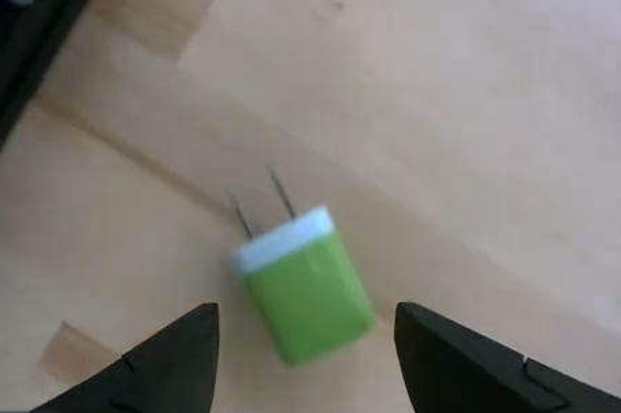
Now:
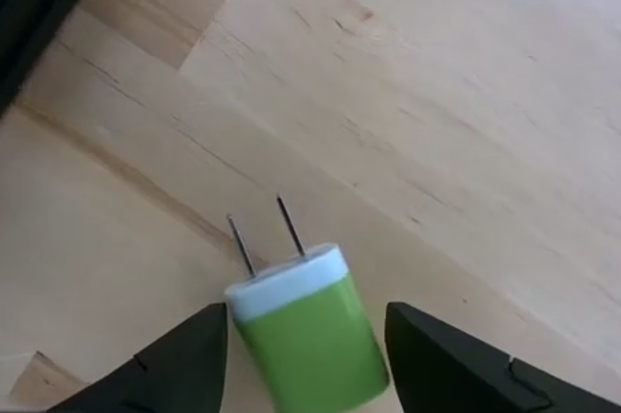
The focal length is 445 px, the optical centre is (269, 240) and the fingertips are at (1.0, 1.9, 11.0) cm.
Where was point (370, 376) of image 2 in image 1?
[357, 318]
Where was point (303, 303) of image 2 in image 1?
[296, 256]
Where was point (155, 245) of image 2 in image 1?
[162, 219]
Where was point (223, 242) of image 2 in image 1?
[223, 212]
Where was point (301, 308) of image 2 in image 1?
[294, 260]
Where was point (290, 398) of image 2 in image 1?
[288, 338]
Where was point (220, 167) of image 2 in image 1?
[218, 146]
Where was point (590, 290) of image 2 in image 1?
[562, 248]
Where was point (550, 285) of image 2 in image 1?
[524, 242]
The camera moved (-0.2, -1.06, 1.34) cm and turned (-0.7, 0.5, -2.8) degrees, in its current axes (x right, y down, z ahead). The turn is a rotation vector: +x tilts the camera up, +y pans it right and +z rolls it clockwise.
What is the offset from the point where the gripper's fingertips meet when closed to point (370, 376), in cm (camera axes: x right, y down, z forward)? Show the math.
Match in image 1: (357, 318)
Lens distortion: small
Without the rotation = (357, 318) rotated by (0.7, -0.5, 2.8) degrees = (349, 316)
Shift in y = 316 - 376 = -60 px
Pixels from centre = 316 - 240 = 76 px
Depth = (focal length × move down - pixels from centre × move ahead) / shift = (445 × (-1.06) - 76 × 1.34) / (-60) = (-471.7 - 101.84) / (-60) = -573.54 / (-60) = 9.6 cm
Right of the camera = (x - centre x) × depth / focal length = (370 - 269) × 9.6 / 445 = 2.2 cm
Down from the camera = (y - centre y) × depth / focal length = (376 - 240) × 9.6 / 445 = 2.9 cm
From the fingertips = (right, down, depth) - fingertips = (2.2, 2.9, 9.6) - (1.0, 1.9, 11.0) = (1.2, 1.0, -1.4) cm
Would the fingertips close on that exact spot? yes
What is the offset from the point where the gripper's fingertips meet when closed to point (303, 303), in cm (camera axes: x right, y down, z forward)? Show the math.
Match in image 1: (296, 256)
Lens distortion: small
Without the rotation = (296, 256) rotated by (0.7, -0.5, 2.8) degrees = (291, 252)
Shift in y = 252 - 303 = -51 px
Pixels from centre = 252 - 240 = 12 px
Depth = (focal length × move down - pixels from centre × move ahead) / shift = (445 × (-1.06) - 12 × 1.34) / (-51) = (-471.7 - 16.08) / (-51) = -487.78 / (-51) = 9.6 cm
Right of the camera = (x - centre x) × depth / focal length = (303 - 269) × 9.6 / 445 = 0.7 cm
Down from the camera = (y - centre y) × depth / focal length = (303 - 240) × 9.6 / 445 = 1.4 cm
From the fingertips = (right, down, depth) - fingertips = (0.7, 1.4, 9.6) - (1.0, 1.9, 11.0) = (-0.3, -0.5, -1.4) cm
Would the fingertips close on that exact spot? yes
